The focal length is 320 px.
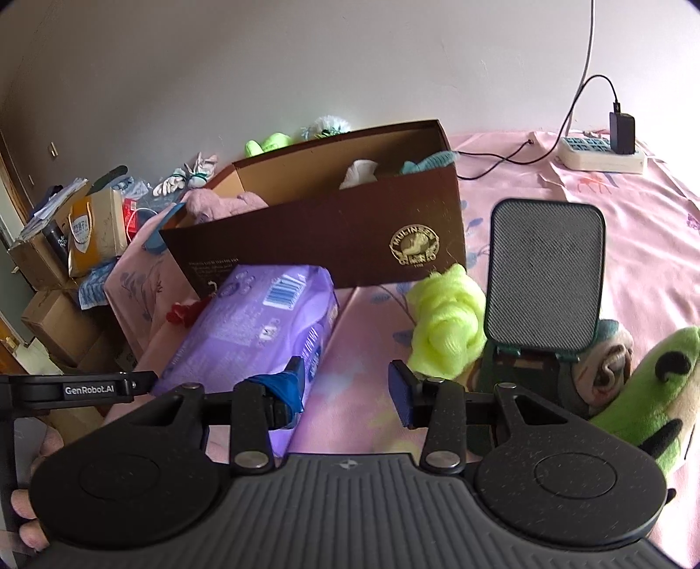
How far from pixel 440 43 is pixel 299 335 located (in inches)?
25.61

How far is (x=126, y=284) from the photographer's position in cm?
55.6

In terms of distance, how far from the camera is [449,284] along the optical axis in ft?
0.772

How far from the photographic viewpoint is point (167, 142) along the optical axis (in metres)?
0.857

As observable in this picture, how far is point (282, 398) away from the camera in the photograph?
9.1cm

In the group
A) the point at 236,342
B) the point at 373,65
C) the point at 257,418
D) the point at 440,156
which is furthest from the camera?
the point at 373,65

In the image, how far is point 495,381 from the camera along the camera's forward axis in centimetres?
20.1

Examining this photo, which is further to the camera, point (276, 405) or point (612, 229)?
point (612, 229)

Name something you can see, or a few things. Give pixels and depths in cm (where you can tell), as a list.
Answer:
- neon yellow yarn skein [446, 320]: 20.6 cm
- purple soft pack [258, 315]: 23.4 cm
- green plush toy [648, 394]
- dark brown cardboard box [333, 237]: 28.1 cm
- grey stand [545, 276]: 15.4 cm

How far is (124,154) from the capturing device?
931 mm

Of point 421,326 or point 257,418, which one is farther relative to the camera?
point 421,326

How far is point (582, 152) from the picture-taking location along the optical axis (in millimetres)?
392

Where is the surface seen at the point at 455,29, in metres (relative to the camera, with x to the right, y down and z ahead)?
(0.215, -0.519, 0.491)

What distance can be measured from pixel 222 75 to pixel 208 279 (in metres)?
0.655

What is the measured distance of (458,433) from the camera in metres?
0.064

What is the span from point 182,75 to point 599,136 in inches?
41.25

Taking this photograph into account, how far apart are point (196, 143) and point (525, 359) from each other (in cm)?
98.6

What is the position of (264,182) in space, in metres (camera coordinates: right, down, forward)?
(-0.134, -0.158, 0.482)
